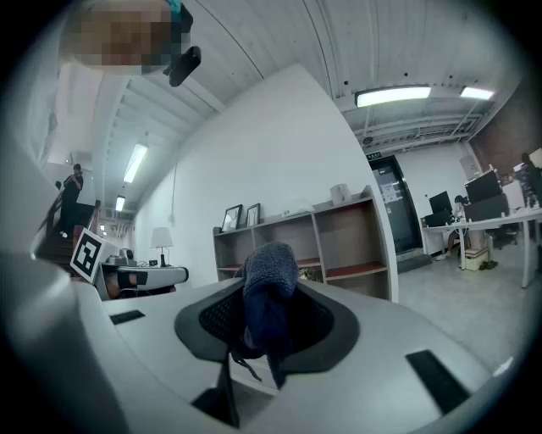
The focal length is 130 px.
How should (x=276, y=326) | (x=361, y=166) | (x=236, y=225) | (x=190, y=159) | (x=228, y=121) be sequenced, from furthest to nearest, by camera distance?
(x=190, y=159)
(x=228, y=121)
(x=236, y=225)
(x=361, y=166)
(x=276, y=326)

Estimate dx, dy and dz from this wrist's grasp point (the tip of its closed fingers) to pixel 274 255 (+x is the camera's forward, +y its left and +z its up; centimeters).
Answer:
(-1.4, -1.0, 2.3)

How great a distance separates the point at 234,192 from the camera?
92.6cm

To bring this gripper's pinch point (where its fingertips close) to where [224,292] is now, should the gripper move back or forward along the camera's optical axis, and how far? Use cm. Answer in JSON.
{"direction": "back", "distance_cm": 3.1}

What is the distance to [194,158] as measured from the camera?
4.397ft

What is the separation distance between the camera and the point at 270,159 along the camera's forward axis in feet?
2.676

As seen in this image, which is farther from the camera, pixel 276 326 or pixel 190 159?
pixel 190 159

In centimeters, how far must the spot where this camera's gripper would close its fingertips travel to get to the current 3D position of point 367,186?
55.1

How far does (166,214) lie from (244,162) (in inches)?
57.76

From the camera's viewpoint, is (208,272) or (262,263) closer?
(262,263)

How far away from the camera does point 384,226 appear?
47.4cm

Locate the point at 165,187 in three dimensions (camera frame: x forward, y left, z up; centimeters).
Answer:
(170.5, 170.3, 44.7)

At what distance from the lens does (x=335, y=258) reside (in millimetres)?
568

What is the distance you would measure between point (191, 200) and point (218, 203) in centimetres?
45.6

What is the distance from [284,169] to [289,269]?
751 mm

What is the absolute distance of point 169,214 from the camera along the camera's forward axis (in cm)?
145.4

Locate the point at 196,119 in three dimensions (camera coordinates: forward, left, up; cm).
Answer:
(141.4, 104.7, 135.1)

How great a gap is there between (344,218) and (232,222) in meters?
0.665

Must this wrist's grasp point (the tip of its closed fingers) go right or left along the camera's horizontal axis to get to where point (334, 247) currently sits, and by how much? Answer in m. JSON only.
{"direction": "right", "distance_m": 0.319}

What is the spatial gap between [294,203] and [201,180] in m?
1.050

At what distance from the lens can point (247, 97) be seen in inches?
42.76

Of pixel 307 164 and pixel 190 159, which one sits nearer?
pixel 307 164

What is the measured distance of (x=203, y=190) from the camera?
1126 millimetres

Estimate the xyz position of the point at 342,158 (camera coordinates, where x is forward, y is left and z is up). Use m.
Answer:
(0.605, -0.385, 0.304)

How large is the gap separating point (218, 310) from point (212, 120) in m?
1.910

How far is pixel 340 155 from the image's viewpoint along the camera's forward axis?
61.3cm

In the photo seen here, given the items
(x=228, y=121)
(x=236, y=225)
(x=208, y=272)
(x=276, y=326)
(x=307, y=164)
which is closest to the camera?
(x=276, y=326)
